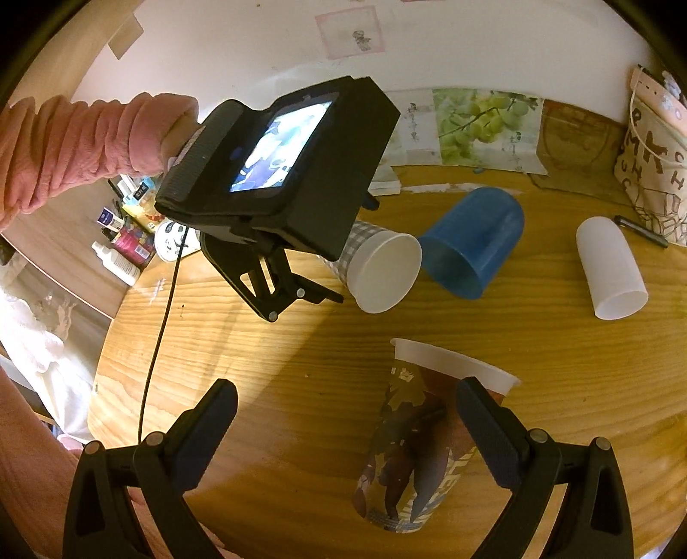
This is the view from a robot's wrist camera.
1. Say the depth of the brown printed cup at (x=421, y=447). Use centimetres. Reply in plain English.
The depth of the brown printed cup at (x=421, y=447) is 11.9 centimetres.
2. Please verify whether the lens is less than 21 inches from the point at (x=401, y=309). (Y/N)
Y
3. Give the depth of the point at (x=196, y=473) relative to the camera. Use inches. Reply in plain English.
The point at (x=196, y=473) lies at roughly 2.6 inches from the camera.
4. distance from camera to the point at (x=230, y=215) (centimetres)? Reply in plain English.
The range from the camera to the point at (x=230, y=215) is 10.3 centimetres.
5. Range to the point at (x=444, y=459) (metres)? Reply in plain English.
The camera sees the point at (x=444, y=459) at a depth of 0.116 metres.
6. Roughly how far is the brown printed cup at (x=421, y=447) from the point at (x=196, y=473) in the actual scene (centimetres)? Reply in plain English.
Between the brown printed cup at (x=421, y=447) and the point at (x=196, y=473), the distance is 10.5 centimetres.
